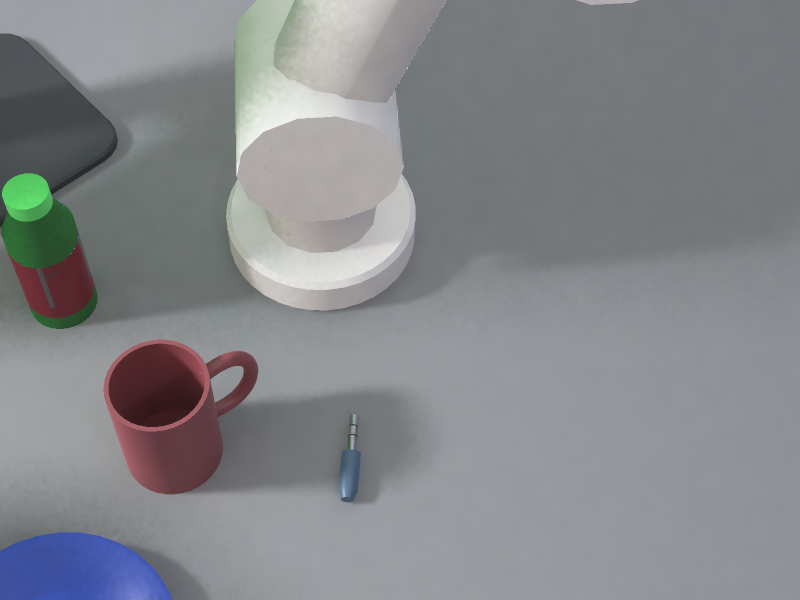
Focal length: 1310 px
Guess how far the bottle at <47, 253> is from the lens. A rough figure will do. 87 cm
Guess how far the mug at <165, 398> is from the lens. A rough figure will do. 90 cm
Guess how far the plug at <350, 464> is from the lens. A rough figure will do. 88 cm
Guess how far point <80, 215> is from the lens. A rough figure will do. 100 cm
